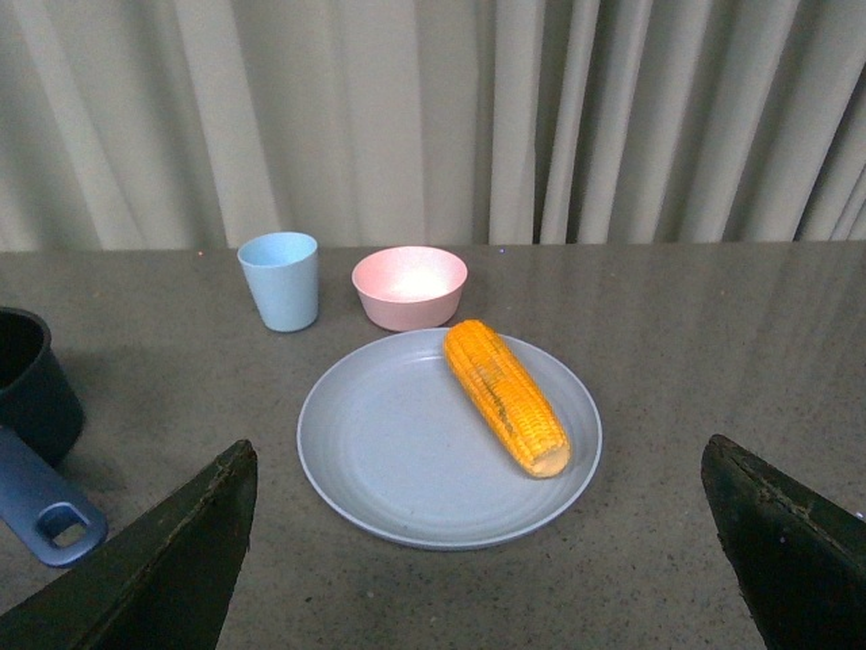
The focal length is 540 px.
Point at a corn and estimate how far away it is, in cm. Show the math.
Pixel: (497, 382)
Edges: (484, 415), (533, 380)
Apparent span = √((533 − 484)² + (415 − 380)²) = 60 px
Real span ≈ 4.6 cm
Distance from the camera = focal length × real span ÷ apparent span = 540 × 4.6 ÷ 60 = 41.4 cm
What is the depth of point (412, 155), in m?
0.643
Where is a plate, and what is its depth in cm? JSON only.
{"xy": [398, 450], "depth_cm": 41.1}
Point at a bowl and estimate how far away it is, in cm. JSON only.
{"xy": [410, 285], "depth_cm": 60.8}
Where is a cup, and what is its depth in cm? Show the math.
Pixel: (272, 285)
Edges: (277, 233), (277, 331)
Apparent span = 331 − 233 = 98 px
Real span ≈ 10.1 cm
Distance from the camera = focal length × real span ÷ apparent span = 540 × 10.1 ÷ 98 = 55.7 cm
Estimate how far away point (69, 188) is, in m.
0.710
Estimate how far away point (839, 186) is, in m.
0.668
